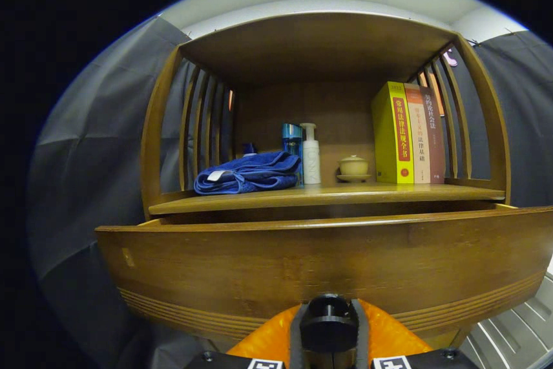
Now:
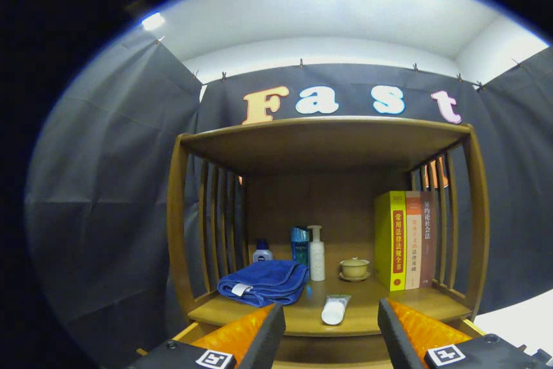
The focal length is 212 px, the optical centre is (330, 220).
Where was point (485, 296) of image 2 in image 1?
hidden
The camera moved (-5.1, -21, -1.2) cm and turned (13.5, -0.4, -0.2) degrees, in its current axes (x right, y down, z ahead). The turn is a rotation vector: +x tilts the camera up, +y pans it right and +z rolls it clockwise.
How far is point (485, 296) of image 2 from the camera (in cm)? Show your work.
Match in image 1: hidden, so can't triangulate
Estimated depth ≈ 97.1 cm
